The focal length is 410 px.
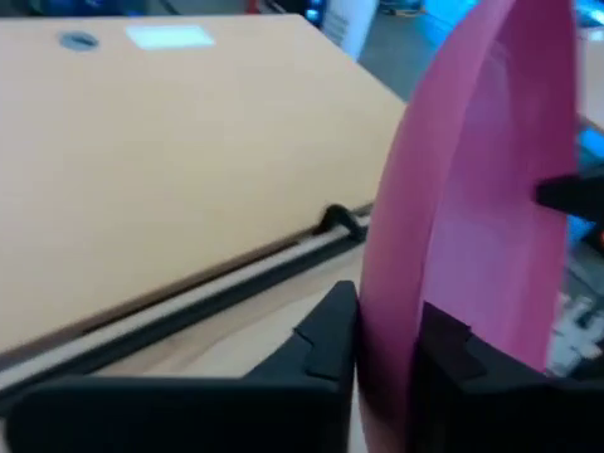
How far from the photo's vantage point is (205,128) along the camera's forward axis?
0.785 metres

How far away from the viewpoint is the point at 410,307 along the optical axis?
0.241 ft

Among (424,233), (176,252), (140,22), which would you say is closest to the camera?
(424,233)

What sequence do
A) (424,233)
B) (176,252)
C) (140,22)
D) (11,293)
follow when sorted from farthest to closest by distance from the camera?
(140,22)
(176,252)
(11,293)
(424,233)

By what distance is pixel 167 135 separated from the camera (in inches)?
29.44

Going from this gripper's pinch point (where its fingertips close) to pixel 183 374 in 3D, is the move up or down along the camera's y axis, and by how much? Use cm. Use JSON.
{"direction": "down", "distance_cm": 14.5}

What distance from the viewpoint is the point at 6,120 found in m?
0.681

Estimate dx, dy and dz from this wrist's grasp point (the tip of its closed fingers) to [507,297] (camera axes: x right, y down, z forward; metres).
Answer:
(0.086, 0.016, 0.088)

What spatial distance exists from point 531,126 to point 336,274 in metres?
0.429

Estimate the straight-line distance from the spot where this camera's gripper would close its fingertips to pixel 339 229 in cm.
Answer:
53.7

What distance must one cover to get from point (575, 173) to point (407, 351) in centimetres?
19.4

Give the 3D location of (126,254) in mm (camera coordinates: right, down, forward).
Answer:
(-236, 38, 565)

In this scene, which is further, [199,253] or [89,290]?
[199,253]

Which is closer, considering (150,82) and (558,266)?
(558,266)

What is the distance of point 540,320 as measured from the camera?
0.205 meters

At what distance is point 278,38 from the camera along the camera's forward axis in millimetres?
1124

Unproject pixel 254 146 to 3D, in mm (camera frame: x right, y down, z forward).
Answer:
(-89, -152, 785)

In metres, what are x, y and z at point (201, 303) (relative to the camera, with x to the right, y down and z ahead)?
(-0.122, 0.096, 0.510)

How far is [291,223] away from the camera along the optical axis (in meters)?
0.673

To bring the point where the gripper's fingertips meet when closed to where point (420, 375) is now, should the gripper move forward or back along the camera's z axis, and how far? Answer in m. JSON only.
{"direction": "back", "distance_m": 0.041}

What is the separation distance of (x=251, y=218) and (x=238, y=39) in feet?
2.031

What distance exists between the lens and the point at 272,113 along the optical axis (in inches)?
34.29

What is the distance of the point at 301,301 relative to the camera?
0.555 m

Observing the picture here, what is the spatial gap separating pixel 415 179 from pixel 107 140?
0.726 m

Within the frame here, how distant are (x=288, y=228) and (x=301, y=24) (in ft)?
2.743

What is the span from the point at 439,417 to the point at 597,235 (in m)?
2.559
